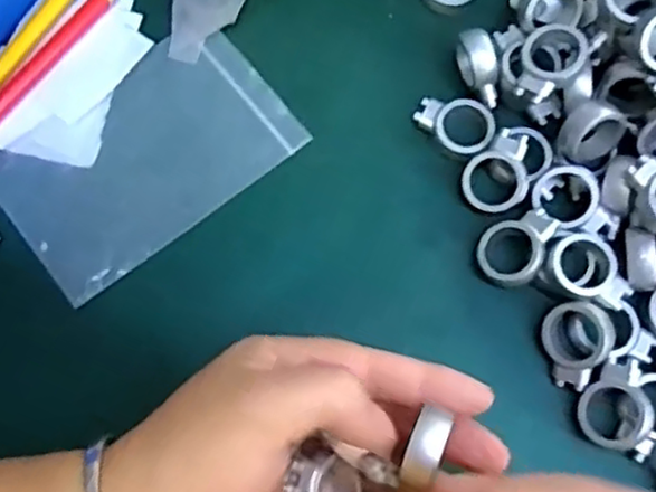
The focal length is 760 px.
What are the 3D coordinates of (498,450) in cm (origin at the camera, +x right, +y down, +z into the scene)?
(5.8, 6.9, 26.0)

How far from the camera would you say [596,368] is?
11.91 inches

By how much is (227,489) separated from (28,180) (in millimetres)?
172

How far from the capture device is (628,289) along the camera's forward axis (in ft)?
0.998

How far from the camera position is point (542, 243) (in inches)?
12.10

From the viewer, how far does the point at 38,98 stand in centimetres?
33.4

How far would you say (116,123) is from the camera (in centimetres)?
33.2

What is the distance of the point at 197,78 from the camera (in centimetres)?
34.0

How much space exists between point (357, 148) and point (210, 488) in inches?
6.55

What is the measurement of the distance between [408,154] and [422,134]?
1.2 cm

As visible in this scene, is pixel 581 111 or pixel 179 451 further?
pixel 581 111

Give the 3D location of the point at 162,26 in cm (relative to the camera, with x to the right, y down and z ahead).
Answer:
(-7.6, -10.0, 34.4)

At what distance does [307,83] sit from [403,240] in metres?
0.086

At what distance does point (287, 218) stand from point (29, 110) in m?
0.126

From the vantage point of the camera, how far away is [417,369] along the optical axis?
259 millimetres

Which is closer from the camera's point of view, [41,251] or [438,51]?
[41,251]

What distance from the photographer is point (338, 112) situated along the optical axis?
34.0 centimetres

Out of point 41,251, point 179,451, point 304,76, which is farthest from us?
point 304,76

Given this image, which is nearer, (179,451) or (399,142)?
(179,451)

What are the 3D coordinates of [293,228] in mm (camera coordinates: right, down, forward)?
(-15, -7, 323)

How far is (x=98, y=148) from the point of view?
1.081 feet

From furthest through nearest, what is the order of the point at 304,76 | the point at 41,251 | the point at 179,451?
the point at 304,76 > the point at 41,251 > the point at 179,451

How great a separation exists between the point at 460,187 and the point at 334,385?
0.126 metres
